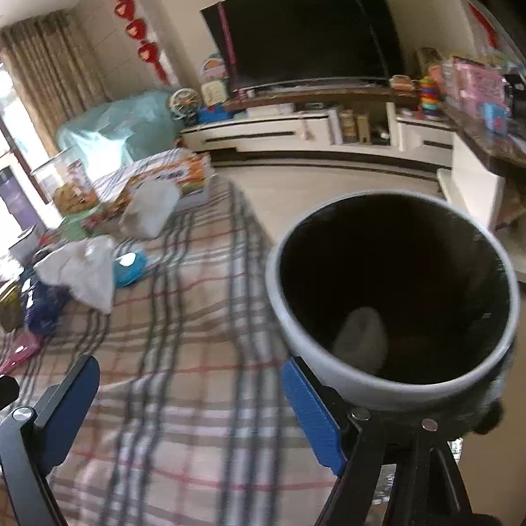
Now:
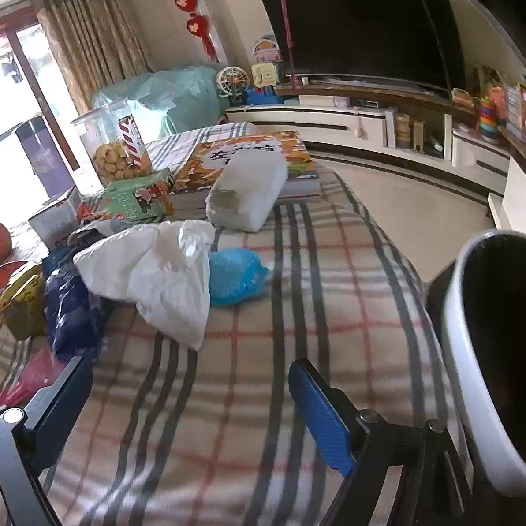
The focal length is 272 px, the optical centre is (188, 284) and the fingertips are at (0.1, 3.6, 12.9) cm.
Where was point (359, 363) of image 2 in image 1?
[199, 305]
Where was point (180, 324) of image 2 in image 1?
[97, 298]
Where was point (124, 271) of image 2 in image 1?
[60, 270]
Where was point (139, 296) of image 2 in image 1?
[69, 282]
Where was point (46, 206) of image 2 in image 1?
[20, 238]
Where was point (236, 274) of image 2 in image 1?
[128, 265]
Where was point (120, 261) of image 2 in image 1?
[58, 265]
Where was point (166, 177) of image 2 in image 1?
[102, 208]
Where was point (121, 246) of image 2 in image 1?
[58, 256]
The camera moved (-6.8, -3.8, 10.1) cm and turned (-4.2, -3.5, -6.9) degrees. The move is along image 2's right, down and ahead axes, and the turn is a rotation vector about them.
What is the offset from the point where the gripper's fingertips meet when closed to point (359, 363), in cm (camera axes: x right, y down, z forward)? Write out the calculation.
Same point in image 1: (199, 305)
Lens distortion: too large to triangulate
Depth ≈ 11.6 cm
Right of the camera ≈ 8.8 cm
Down from the camera ≈ 4.0 cm
Offset = (right, down, depth) − fingertips = (8.8, 4.0, 11.6) − (0.1, 3.6, 12.9) = (8.7, 0.4, -1.3) cm
Is that point where the fingertips would close? no
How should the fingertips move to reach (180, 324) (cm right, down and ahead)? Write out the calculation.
Same point in image 1: (97, 298)
Lens distortion: too large to triangulate
Depth ≈ 15.7 cm
Right of the camera = (x − centre x) × depth ÷ focal length = (180 − 188) × 15.7 ÷ 272 = -0.5 cm
Down from the camera = (y − centre y) × depth ÷ focal length = (324 − 284) × 15.7 ÷ 272 = 2.3 cm
Offset = (right, down, depth) − fingertips = (-0.5, 2.3, 15.7) − (0.1, 3.6, 12.9) = (-0.6, -1.3, 2.8) cm
Is that point where the fingertips would close? no
